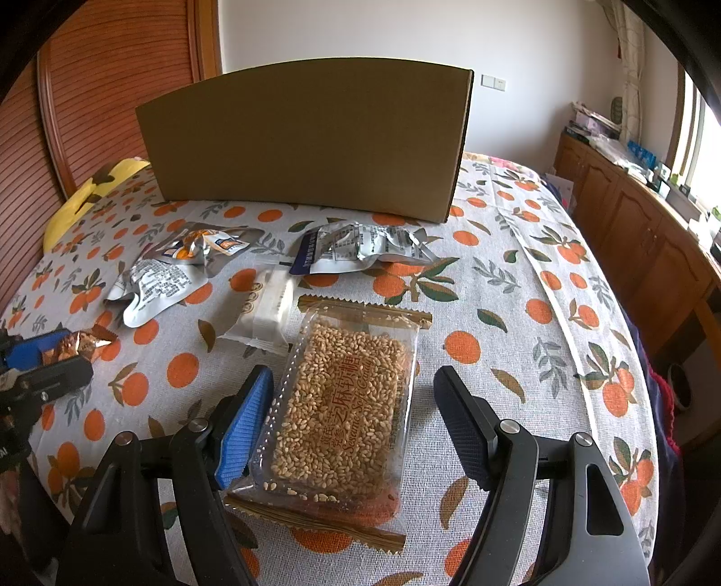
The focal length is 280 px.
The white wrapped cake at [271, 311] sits 0.13 m from the camera.
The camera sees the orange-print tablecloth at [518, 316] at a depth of 0.15 m.
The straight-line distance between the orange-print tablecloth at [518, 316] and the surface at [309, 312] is 0.12 m.
